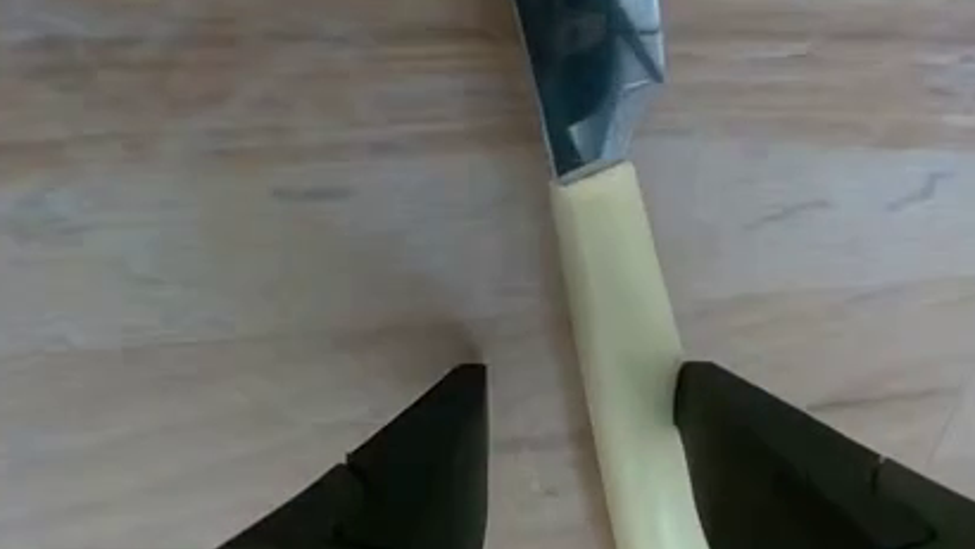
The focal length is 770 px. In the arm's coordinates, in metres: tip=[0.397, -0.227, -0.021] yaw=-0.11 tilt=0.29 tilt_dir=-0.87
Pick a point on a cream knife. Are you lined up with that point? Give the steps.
Cream knife: at (633, 412)
Where the gripper would land: (579, 387)
Gap right in the image ≈ 0.002 m
Gap up in the image ≈ 0.008 m (measured parallel to the ground, though from here the point appears below the landing spot)
Image right, in the arm's axes = (cos(yaw), sin(yaw)) = (cos(-0.11), sin(-0.11)) = (0.994, -0.110)
Image up, in the arm's axes = (-sin(yaw), cos(yaw)) = (0.110, 0.994)
Move = gap right × image right + gap up × image up = 0.002 × (0.994, -0.110) + 0.008 × (0.110, 0.994) = (0.003, 0.008) m
Goal = tip + move = (0.397, -0.227) + (0.003, 0.008) = (0.400, -0.219) m
Distance to move = √(0.003² + 0.008²) = 0.009 m
Lined up (within 0.02 m)? 0.009 < 0.02, so yes
